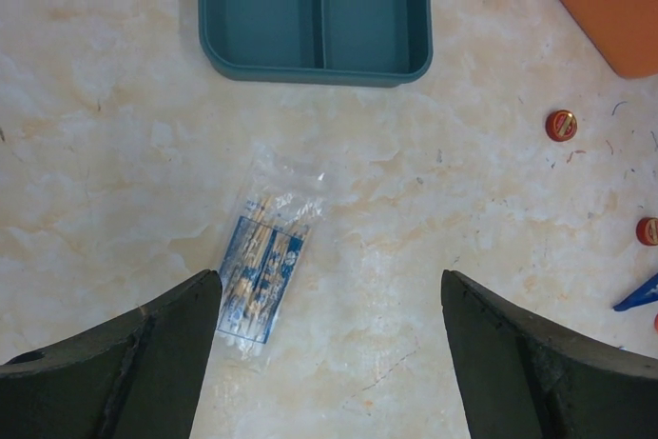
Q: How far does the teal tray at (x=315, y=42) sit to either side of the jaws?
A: Left 10 mm
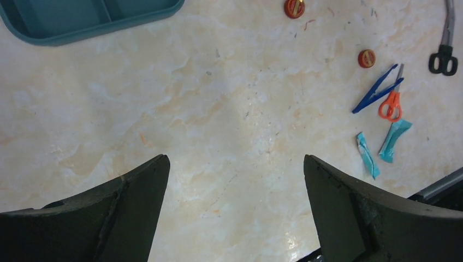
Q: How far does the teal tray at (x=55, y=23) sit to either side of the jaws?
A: Left 174 mm
